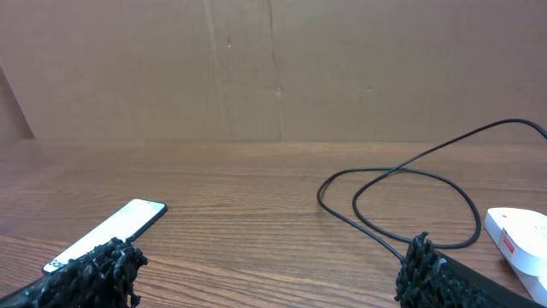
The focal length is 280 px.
Consider two statements: the white adapter near (515, 226) is to the right of the phone near (130, 222), and the white adapter near (515, 226) is to the left of the phone near (130, 222). Which statement fails, the second claim or the first claim?
a. the second claim b. the first claim
a. the second claim

If this photo were mirrored horizontally, on which side of the gripper would the phone near (130, 222) appear, right or left?
a. right b. left
a. right

From the camera's perspective, should a hand pushing the white adapter near (515, 226) sideways away from the gripper start on its right or left side?
a. right b. left
b. left

